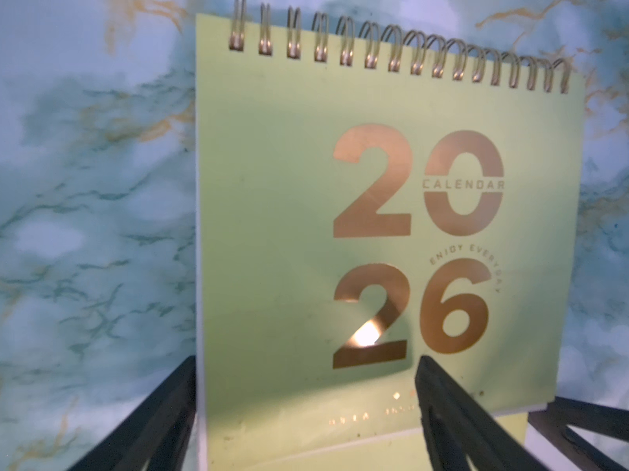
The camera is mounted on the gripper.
The z-distance from the camera to the yellow-green calendar near (390, 149) is 0.09 meters.
On the wrist cam picture, the yellow-green calendar near (390, 149) is away from where the fingers aim, vertically, by 0.07 meters up.
The side-to-side move that centers the gripper on the yellow-green calendar near (390, 149) is 0.03 meters right.
